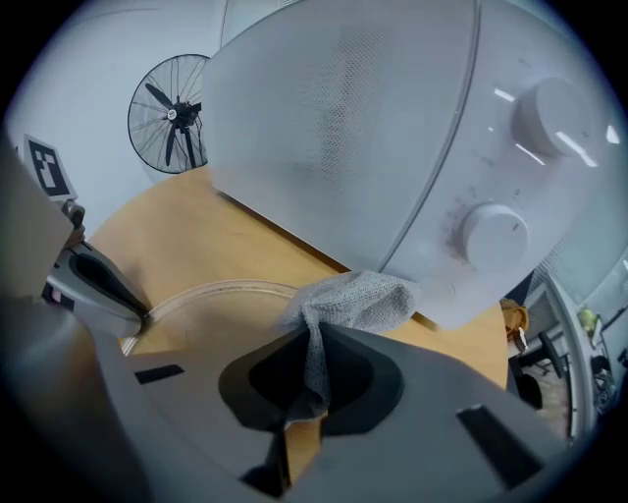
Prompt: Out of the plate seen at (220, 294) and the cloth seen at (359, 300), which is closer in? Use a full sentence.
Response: The nearer to the camera, of the plate seen at (220, 294) and the cloth seen at (359, 300), is the cloth.

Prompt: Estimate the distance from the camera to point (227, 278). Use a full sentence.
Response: From the look of it, point (227, 278) is 14.5 cm from the camera.

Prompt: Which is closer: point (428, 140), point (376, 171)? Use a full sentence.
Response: Between point (376, 171) and point (428, 140), the nearer to the camera turns out to be point (428, 140).

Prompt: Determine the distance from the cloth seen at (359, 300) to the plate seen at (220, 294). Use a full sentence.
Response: The distance from the cloth seen at (359, 300) to the plate seen at (220, 294) is 12.5 cm.

